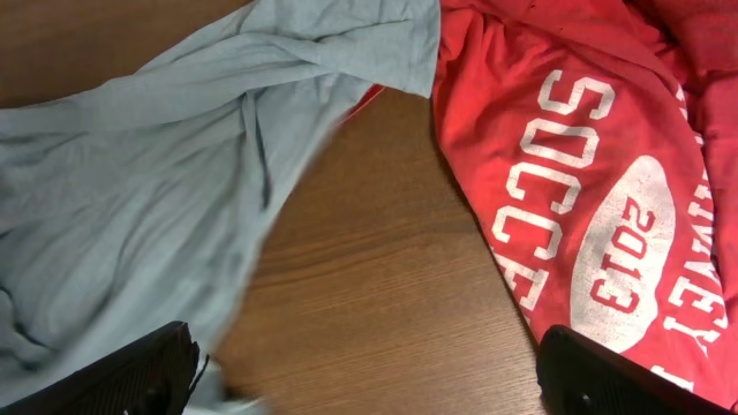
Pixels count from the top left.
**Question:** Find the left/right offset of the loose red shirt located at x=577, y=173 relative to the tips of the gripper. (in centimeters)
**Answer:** Right 14.9 cm

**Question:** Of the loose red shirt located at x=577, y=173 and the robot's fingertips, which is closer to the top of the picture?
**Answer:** The loose red shirt located at x=577, y=173

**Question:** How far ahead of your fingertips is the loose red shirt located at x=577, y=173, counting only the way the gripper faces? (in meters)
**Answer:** About 0.179 m

